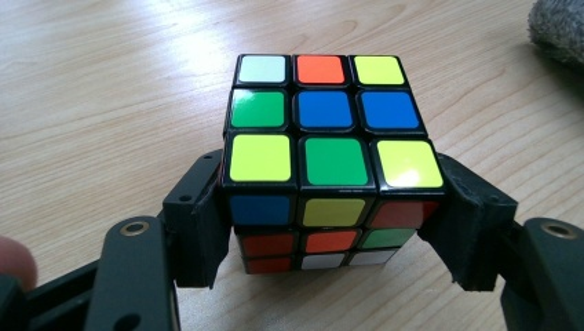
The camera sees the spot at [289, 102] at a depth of 8.5 centimetres.
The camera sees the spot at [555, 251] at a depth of 5.5 centimetres.
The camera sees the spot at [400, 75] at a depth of 9.1 centimetres.
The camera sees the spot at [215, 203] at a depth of 7.7 centimetres.
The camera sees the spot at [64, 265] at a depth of 11.4 centimetres.
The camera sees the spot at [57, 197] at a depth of 13.1 centimetres.
